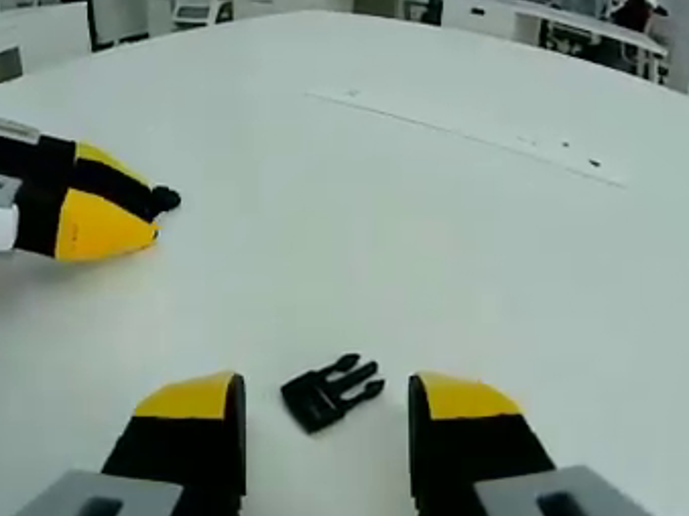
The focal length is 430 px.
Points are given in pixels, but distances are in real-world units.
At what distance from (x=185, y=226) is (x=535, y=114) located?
13.42 inches

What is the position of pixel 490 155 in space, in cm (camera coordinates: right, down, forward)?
(10.8, -7.3, 29.5)

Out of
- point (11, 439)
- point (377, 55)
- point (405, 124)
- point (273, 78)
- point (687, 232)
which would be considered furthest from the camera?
point (377, 55)

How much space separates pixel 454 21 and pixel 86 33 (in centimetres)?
187.6

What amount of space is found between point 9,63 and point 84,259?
2.016 metres

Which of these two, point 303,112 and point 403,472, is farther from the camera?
point 303,112

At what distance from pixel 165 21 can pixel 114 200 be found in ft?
12.146

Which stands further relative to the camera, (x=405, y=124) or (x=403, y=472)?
(x=405, y=124)

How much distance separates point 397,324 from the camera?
16.8cm

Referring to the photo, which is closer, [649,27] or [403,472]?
[403,472]

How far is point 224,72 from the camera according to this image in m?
0.440

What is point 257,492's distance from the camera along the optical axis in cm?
11.2

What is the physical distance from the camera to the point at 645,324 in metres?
0.166

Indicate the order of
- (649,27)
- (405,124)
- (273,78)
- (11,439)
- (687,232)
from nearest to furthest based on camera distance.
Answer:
1. (11,439)
2. (687,232)
3. (405,124)
4. (273,78)
5. (649,27)

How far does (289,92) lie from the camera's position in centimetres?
38.1

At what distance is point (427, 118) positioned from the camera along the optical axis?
34.5 centimetres

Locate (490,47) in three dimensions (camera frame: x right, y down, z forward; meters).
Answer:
(0.262, -0.359, 0.654)

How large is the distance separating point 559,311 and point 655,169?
23.8 centimetres

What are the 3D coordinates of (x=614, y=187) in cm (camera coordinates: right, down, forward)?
(19.9, -4.4, 26.7)

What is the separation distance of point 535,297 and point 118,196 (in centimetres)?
21.4

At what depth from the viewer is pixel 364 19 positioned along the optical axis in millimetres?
803

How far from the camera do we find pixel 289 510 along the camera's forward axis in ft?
0.355

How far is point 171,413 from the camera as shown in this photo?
8.8 centimetres
